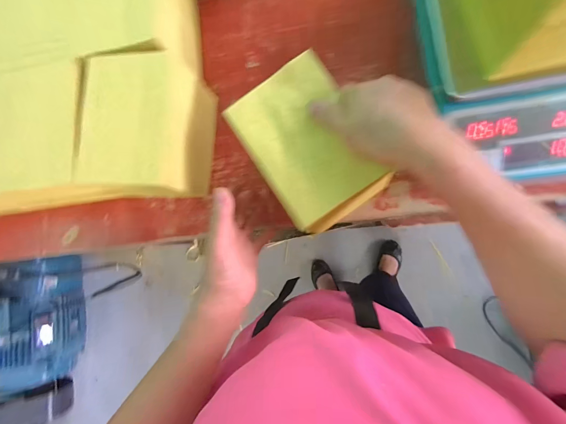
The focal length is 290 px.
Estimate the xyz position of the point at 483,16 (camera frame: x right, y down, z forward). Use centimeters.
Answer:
(20.1, -19.6, 29.1)

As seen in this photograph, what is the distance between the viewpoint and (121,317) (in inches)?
51.54

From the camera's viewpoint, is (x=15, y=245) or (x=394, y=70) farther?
(x=15, y=245)

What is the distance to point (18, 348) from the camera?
0.952m

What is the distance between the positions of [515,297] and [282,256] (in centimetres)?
106.5

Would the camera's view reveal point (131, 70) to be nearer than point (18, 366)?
Yes

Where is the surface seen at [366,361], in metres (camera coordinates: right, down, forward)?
(0.066, 0.117, 0.227)

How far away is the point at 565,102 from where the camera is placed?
317 mm

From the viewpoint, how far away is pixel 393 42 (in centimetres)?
41.5

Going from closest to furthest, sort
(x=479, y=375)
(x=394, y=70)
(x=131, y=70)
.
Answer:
(x=479, y=375) → (x=131, y=70) → (x=394, y=70)

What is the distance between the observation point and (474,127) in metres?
0.338

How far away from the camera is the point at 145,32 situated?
1.225ft

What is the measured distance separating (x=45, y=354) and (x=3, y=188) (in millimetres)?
979

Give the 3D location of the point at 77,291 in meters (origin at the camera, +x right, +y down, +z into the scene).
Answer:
(-0.799, 0.310, 1.128)

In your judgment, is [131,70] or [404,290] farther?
[404,290]

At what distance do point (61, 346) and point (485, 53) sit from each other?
1.406m

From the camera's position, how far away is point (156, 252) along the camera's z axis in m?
1.398

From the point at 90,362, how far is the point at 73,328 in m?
0.243

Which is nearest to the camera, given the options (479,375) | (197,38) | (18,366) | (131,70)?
(479,375)

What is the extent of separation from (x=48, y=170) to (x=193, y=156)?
200 millimetres

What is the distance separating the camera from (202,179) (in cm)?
43.1

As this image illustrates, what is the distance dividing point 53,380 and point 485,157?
1.495 m

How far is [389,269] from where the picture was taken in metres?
1.156
